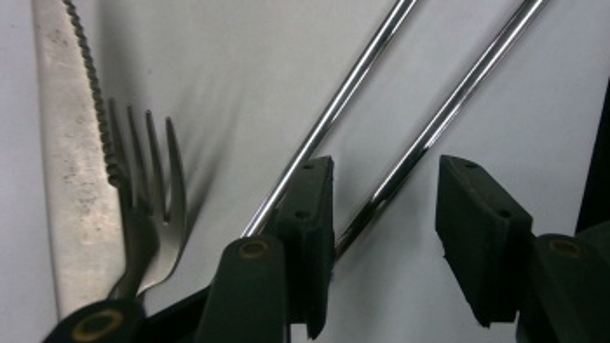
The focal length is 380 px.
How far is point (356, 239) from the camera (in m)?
0.122
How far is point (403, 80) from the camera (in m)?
0.120
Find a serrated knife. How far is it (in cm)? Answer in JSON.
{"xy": [84, 218], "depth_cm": 10.9}
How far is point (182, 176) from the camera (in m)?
0.122
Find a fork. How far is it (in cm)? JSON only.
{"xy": [154, 220], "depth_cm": 12.2}
